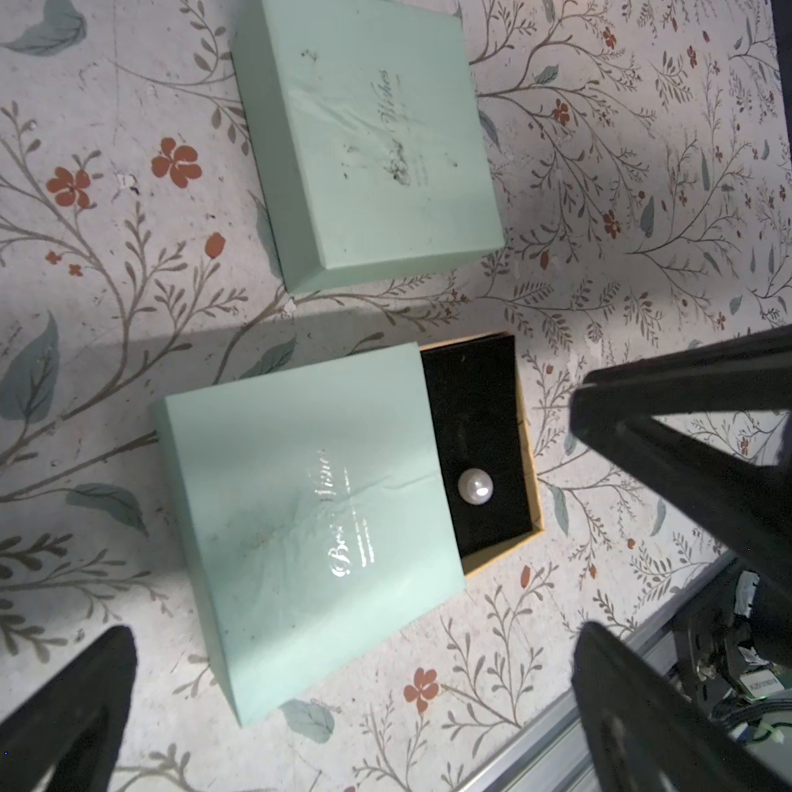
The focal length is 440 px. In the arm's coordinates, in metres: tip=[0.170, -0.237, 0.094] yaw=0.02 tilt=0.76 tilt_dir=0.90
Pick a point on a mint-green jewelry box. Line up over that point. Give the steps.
Mint-green jewelry box: pixel (301, 460)
Going straight down, the gripper lands at: (271, 587)
Gap right in the picture ≈ 0.010 m
Gap up in the picture ≈ 0.035 m
Picture right, in the arm's axes = (cos(yaw), sin(yaw)) = (cos(0.02), sin(0.02)) = (1.000, 0.020)
Picture up, in the arm's axes = (-sin(yaw), cos(yaw)) = (-0.020, 1.000)
Move = gap right · picture right + gap up · picture up = 0.010 · (1.000, 0.020) + 0.035 · (-0.020, 1.000) = (0.009, 0.035) m
New position = tip + move = (0.170, -0.237) + (0.009, 0.035) = (0.179, -0.202) m
Length of the move = √(0.009² + 0.035²) = 0.036 m
Lined up before the move (within 0.02 m)? 0.036 ≥ 0.02, so no
